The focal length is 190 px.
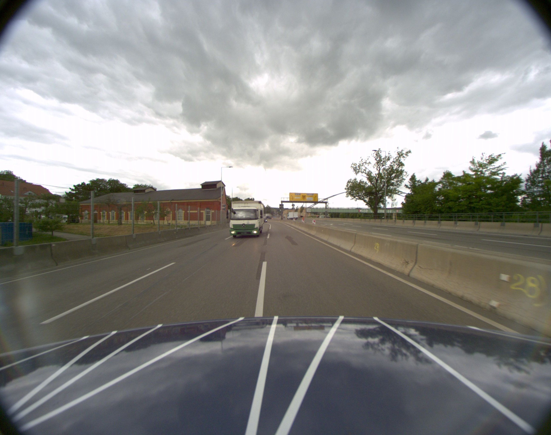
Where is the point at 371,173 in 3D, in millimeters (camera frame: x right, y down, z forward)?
(20770, -10198, 42535)

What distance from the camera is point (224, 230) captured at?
28110mm

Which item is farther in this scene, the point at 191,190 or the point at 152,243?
the point at 191,190

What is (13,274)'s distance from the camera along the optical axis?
5.80 m

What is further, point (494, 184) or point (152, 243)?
point (494, 184)

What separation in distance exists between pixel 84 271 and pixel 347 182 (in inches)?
1968

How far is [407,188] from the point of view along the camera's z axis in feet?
89.9

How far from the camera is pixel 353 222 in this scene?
3851cm

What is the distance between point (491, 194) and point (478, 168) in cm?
339

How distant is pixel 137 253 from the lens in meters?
9.96

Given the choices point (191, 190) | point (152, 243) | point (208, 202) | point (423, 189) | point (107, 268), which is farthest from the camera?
point (191, 190)

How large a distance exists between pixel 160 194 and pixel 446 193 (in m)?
52.4

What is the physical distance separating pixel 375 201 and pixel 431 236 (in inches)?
1263

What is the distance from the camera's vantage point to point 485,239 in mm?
11927

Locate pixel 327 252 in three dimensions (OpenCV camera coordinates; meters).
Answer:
(2.30, 1.51, 8.78)

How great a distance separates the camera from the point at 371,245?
6.83 metres

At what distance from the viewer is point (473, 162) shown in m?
20.2

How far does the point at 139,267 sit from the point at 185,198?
116ft

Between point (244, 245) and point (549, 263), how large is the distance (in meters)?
12.2

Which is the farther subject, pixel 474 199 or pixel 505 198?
pixel 474 199

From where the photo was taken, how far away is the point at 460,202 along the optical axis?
2315 centimetres

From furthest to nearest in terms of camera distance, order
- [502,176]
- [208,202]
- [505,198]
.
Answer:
1. [208,202]
2. [502,176]
3. [505,198]

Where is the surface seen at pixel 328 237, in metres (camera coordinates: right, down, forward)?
(3.21, 1.08, 12.05)
